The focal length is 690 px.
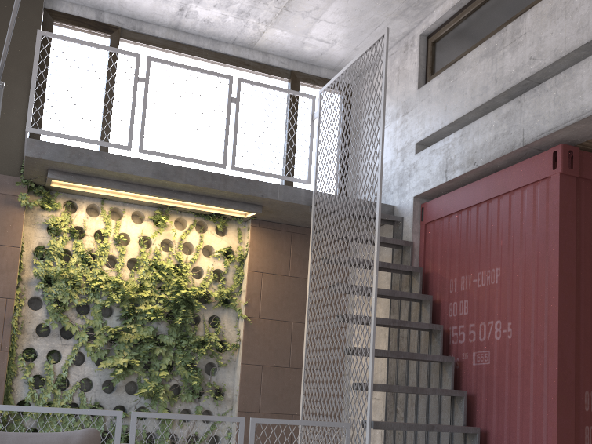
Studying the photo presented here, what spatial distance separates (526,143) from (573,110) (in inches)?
19.4

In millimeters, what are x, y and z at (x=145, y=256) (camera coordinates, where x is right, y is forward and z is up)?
(-1571, 7157, -358)

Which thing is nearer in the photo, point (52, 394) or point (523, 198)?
point (523, 198)

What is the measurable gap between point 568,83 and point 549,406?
2366mm

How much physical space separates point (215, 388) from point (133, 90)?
310cm

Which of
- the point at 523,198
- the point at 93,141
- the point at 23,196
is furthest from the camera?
the point at 23,196

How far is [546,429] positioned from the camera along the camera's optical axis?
493 cm

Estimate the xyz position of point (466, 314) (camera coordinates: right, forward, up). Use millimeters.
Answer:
(1512, 6057, -823)

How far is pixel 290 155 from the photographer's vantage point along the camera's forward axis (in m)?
8.11

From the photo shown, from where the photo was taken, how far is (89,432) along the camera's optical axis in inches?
101

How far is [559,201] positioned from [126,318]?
4.25m

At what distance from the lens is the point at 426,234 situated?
22.6ft

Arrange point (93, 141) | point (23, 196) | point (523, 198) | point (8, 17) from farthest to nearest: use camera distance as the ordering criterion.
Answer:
point (8, 17)
point (23, 196)
point (93, 141)
point (523, 198)

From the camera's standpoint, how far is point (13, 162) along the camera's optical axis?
6.78m

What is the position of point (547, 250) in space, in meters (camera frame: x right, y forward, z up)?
(1.91, 5.28, -0.22)

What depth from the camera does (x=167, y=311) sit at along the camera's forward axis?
23.1 ft

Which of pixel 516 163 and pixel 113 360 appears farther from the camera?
pixel 113 360

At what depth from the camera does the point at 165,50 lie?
7.82 metres

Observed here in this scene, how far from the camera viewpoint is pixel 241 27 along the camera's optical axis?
778cm

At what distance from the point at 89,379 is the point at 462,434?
366cm

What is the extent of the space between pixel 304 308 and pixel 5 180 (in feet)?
10.9

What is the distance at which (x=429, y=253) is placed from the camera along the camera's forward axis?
678 cm
